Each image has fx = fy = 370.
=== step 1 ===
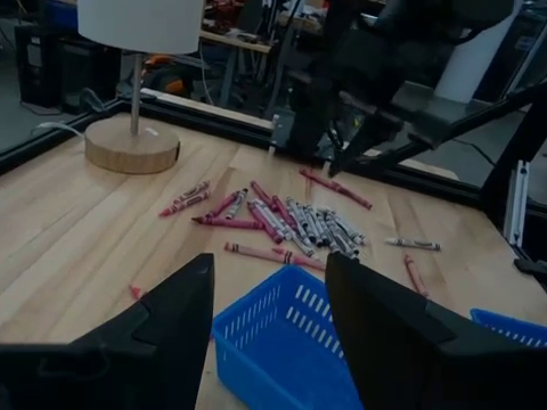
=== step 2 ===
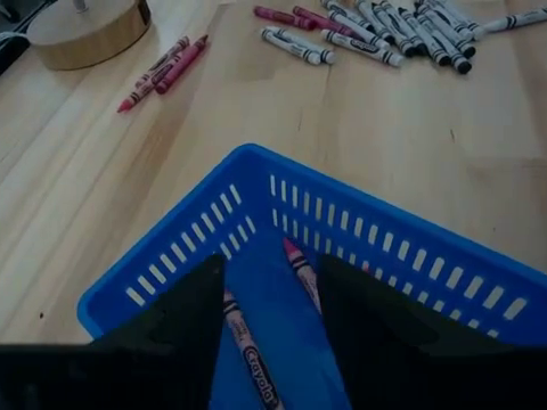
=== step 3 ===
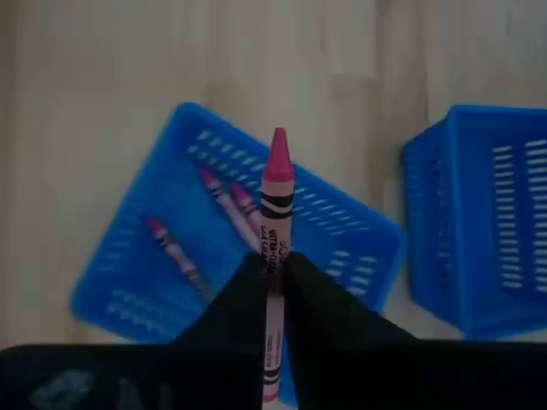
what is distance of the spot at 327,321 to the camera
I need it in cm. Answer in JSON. {"answer_cm": 6.7}
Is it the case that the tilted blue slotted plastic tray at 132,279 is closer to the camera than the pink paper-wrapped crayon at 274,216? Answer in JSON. {"answer": false}
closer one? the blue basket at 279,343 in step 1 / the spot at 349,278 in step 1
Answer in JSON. {"answer": "spot at 349,278 in step 1"}
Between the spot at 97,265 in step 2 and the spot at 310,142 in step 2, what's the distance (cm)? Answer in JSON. {"answer_cm": 16.5}
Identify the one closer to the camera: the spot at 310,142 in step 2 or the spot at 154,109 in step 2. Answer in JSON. {"answer": "spot at 310,142 in step 2"}
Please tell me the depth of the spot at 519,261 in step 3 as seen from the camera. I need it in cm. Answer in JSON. {"answer_cm": 31.0}
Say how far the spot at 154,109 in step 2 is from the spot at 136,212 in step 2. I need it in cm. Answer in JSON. {"answer_cm": 11.4}
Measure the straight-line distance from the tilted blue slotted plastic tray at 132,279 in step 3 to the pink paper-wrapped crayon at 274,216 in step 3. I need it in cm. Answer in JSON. {"answer_cm": 14.8}
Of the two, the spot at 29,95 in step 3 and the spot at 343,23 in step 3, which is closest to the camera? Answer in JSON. {"answer": "spot at 29,95 in step 3"}
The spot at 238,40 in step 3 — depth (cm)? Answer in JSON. {"answer_cm": 24.4}
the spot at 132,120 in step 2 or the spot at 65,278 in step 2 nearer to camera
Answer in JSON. {"answer": "spot at 65,278 in step 2"}
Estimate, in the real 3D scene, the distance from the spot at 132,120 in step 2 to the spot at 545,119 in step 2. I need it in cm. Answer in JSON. {"answer_cm": 30.3}
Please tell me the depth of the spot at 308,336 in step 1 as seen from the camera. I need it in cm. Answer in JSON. {"answer_cm": 33.1}
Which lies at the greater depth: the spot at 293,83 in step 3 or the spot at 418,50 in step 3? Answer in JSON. {"answer": "spot at 418,50 in step 3"}
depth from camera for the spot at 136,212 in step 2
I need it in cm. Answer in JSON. {"answer_cm": 24.8}
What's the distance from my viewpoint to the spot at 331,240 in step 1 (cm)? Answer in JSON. {"answer_cm": 49.0}
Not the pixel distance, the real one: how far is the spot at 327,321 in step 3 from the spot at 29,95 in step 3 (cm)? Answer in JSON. {"answer_cm": 21.3}
